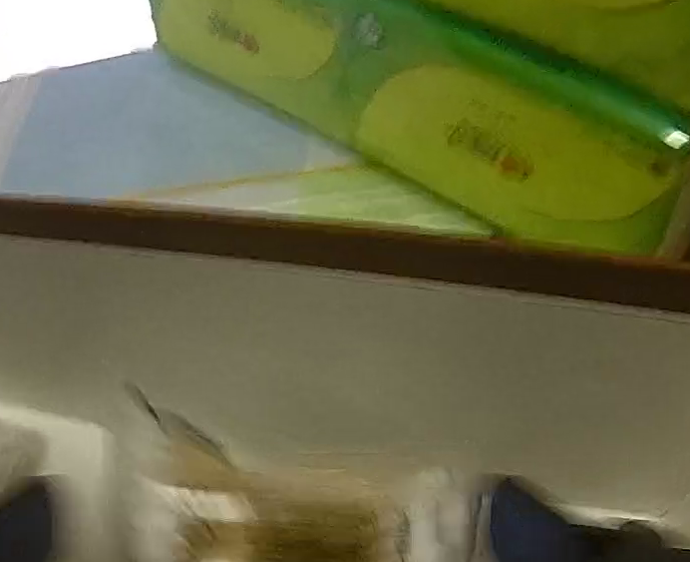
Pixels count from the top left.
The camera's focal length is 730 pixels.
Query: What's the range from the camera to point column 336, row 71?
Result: Maybe 278 millimeters.
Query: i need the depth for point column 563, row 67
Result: 207 millimeters.
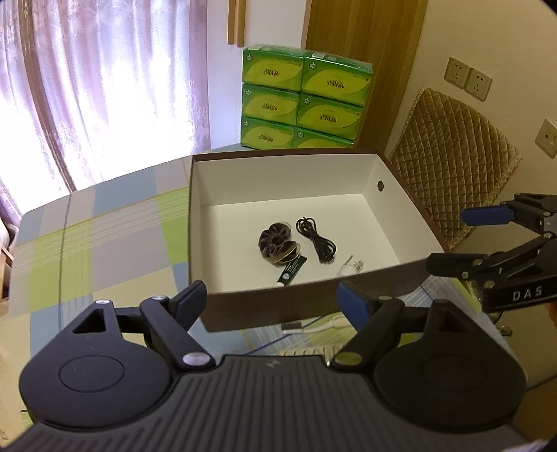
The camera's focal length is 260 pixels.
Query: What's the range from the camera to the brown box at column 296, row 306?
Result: Maybe 301 millimeters.
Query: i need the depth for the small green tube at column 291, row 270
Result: 390 millimeters.
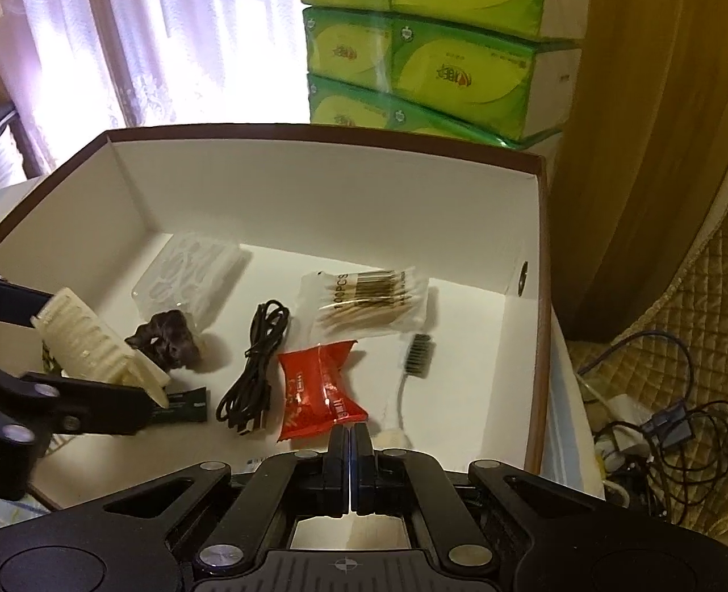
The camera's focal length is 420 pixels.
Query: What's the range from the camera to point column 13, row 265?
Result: Maybe 236 millimeters.
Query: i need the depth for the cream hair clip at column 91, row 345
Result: 148 millimeters.
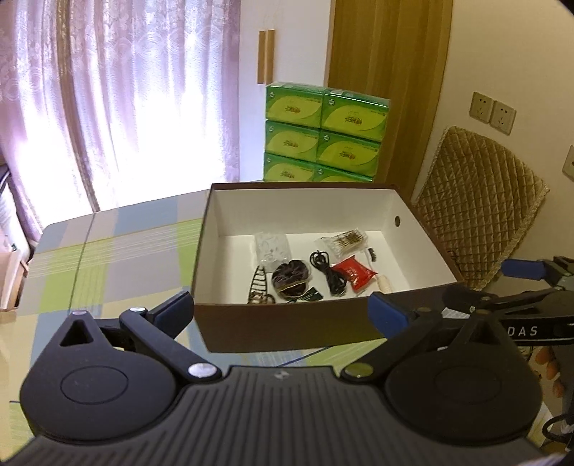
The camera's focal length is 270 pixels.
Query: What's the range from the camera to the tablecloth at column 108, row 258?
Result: Maybe 441 millimeters.
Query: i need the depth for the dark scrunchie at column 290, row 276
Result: 412 millimeters.
